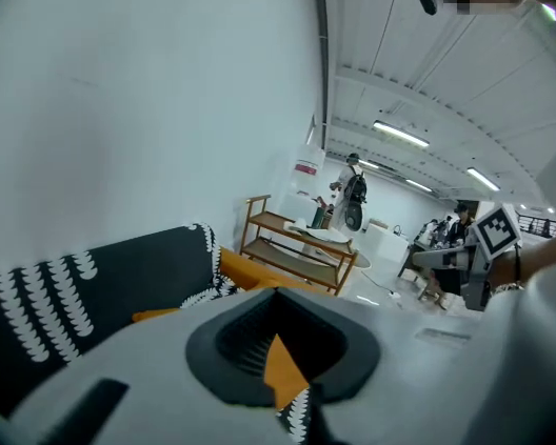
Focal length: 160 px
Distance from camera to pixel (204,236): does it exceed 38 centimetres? Yep.
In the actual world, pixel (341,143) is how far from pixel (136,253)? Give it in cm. About 524.4 centimetres.
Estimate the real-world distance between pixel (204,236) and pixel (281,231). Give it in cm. About 42.1 centimetres.
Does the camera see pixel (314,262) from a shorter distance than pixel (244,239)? Nope.
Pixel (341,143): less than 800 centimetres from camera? Yep.
